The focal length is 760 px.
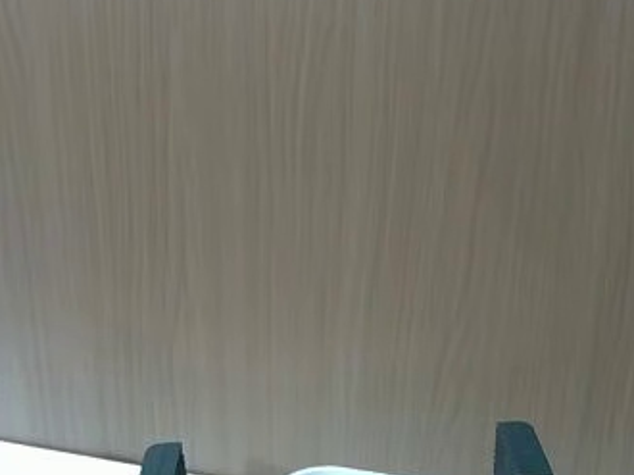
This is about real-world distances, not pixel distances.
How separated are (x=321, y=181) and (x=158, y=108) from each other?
0.369 ft

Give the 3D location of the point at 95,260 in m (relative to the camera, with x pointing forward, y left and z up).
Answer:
(0.525, 0.153, -0.016)

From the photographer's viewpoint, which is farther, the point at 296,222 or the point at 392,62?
the point at 296,222

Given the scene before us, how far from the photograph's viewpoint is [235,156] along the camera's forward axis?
474 millimetres

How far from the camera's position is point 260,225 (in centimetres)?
48.8

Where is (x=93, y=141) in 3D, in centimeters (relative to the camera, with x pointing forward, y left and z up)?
(49.2, 14.5, 6.3)

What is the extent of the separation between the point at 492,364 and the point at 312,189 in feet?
0.531

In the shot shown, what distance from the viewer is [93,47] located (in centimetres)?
46.8

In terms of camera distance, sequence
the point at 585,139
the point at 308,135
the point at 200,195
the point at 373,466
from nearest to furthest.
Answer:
the point at 585,139, the point at 308,135, the point at 200,195, the point at 373,466

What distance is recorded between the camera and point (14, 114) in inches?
19.56

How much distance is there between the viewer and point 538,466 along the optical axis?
0.475ft

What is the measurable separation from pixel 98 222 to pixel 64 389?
5.70 inches

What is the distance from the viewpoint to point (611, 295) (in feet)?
1.487

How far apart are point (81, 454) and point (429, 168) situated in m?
0.357

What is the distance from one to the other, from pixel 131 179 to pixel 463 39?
229mm

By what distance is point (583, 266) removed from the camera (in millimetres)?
451

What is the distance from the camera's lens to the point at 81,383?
56.8 centimetres

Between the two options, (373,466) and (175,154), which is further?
(373,466)

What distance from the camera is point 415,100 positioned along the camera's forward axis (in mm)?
437

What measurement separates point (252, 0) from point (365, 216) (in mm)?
145

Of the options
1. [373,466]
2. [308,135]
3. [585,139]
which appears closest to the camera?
[585,139]

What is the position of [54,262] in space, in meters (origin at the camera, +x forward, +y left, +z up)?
(0.532, 0.184, -0.017)

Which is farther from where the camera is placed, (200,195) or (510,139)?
(200,195)
